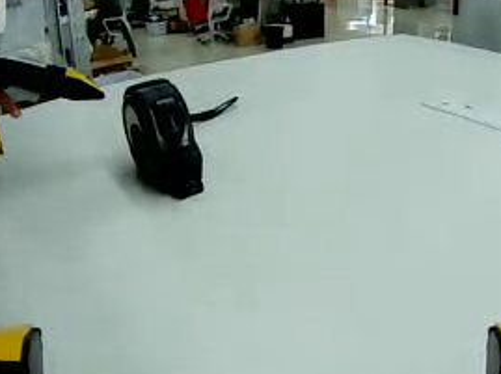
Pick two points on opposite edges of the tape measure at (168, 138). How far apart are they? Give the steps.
Real span ≈ 8.6 cm
Opposite edges: (155, 189), (180, 95)
Span in the image = √((180 − 155)² + (189 − 95)²) = 97 px
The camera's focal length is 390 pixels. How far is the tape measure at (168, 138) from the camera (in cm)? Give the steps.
Depth = focal length × real span ÷ span in the image = 390 × 8.6 ÷ 97 = 34.6 cm
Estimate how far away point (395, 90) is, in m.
0.598
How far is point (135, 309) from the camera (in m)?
0.211
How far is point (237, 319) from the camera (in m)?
0.206
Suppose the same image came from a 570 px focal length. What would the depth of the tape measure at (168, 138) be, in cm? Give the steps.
Depth = focal length × real span ÷ span in the image = 570 × 8.6 ÷ 97 = 50.5 cm
